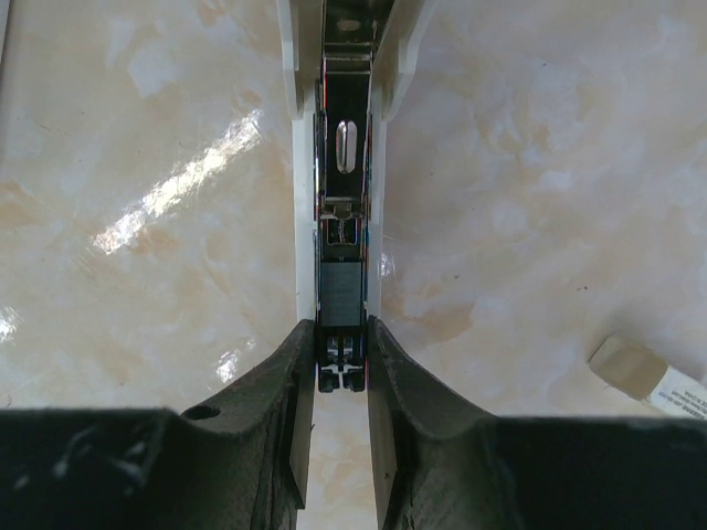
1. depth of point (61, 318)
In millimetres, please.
154 millimetres
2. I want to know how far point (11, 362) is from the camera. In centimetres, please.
15.6 centimetres
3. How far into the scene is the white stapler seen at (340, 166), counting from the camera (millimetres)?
113 millimetres
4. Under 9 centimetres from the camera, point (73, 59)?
no
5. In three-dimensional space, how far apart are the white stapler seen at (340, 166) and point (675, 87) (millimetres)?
129 millimetres
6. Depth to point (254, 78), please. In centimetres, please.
13.8 centimetres
